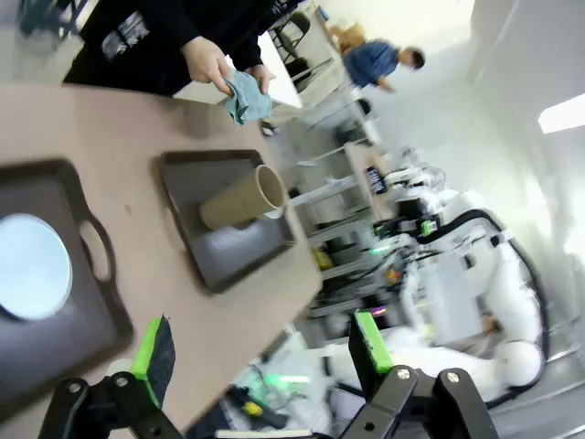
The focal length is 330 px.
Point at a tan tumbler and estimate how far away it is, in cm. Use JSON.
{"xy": [257, 194], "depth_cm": 56.8}
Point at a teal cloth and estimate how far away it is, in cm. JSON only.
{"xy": [249, 105], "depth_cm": 72.4}
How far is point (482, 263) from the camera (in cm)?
417.4
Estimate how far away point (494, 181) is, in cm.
423.0
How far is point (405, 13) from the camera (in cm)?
319.7
